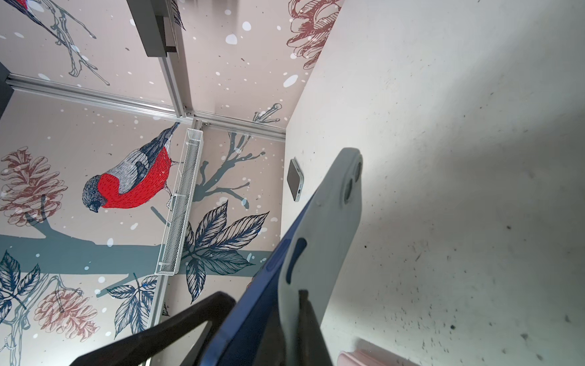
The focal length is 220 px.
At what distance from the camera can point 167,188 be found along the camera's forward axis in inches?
31.59

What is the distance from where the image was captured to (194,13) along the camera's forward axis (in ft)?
1.81

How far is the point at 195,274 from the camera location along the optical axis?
2.467ft

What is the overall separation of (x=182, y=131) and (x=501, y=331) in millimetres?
961

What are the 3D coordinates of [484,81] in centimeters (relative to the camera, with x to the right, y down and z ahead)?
(15.2, -7.6, 17.8)

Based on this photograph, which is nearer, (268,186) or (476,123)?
(476,123)

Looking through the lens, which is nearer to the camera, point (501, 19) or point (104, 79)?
point (501, 19)

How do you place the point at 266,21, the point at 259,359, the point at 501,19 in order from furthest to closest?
1. the point at 266,21
2. the point at 501,19
3. the point at 259,359

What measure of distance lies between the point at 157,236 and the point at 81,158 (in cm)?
35.9

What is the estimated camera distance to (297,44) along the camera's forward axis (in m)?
0.61

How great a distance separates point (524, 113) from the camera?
15.0 cm

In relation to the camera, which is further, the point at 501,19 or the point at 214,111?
the point at 214,111

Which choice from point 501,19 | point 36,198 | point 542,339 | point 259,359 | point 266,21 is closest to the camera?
point 259,359

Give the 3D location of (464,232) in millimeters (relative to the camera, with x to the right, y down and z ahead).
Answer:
(136, 37, 178)

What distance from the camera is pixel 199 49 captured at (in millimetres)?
641

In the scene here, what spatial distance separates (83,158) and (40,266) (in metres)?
0.33

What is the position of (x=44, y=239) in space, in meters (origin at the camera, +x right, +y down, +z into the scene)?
(-0.744, 0.157, 0.669)

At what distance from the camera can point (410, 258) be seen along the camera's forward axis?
8.87 inches

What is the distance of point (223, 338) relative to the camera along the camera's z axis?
8.0cm

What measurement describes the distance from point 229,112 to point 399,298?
2.718 feet

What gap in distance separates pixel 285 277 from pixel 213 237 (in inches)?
30.55

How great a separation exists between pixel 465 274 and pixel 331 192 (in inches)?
5.25

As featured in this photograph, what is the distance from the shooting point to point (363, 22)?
0.39m
